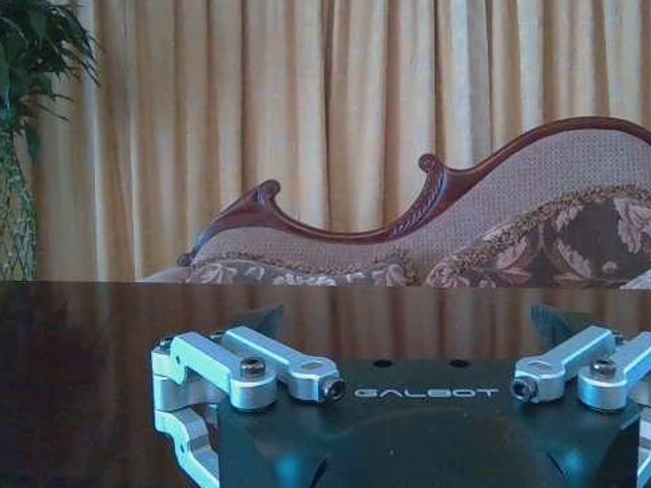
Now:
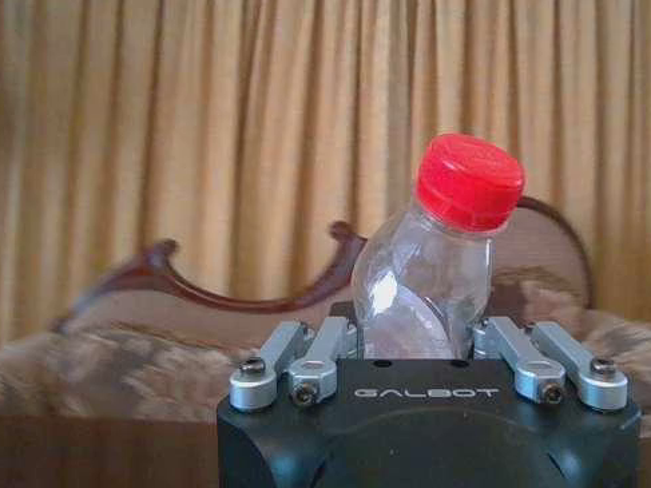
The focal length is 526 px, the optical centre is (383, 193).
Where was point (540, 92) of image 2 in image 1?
[627, 13]
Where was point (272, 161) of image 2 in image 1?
[357, 104]
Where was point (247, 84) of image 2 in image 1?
[330, 32]
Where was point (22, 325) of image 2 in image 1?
[152, 265]
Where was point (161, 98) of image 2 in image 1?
[251, 53]
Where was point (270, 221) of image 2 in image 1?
[360, 162]
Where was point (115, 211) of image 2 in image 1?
[220, 162]
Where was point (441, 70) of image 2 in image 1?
out of view
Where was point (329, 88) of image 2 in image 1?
[408, 29]
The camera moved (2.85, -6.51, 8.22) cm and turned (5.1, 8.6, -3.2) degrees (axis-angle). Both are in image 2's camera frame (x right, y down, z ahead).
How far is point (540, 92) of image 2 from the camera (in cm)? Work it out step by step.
Same point in image 1: (627, 13)
Lens distortion: small
Corrected for the turn = (627, 13) rotated by (-5.1, -8.6, 3.2) degrees = (540, 83)
Shift in y = 83 - 92 = -9 px, too small to triangulate
Depth by eye: about 227.1 cm
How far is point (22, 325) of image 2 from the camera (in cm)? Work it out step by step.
Same point in image 1: (152, 265)
Lens distortion: small
Corrected for the turn = (152, 265) rotated by (-5.1, -8.6, 3.2) degrees = (40, 305)
Shift in y = 305 - 325 = -20 px
Pixels from centre = 305 - 193 = 112 px
Depth = (focal length * move down - pixels from centre * move ahead) / shift = (526 * (-6.51) - 112 * 8.22) / (-20) = (-3424.26 - 920.64) / (-20) = -4344.9 / (-20) = 217.2 cm
